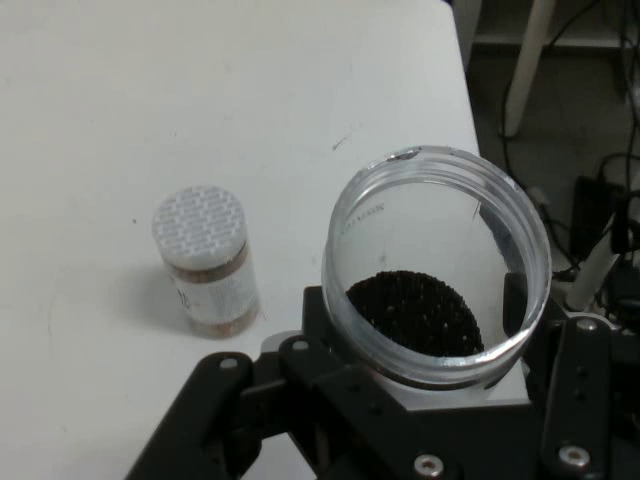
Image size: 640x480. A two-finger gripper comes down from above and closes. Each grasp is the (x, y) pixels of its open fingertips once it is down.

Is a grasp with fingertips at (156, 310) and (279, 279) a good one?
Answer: No

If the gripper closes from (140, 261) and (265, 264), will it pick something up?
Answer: Yes

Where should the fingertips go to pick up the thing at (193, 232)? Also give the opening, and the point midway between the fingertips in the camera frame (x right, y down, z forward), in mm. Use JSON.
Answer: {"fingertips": [[146, 262], [262, 230]], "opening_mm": 85, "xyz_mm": [-84, 5, 441]}

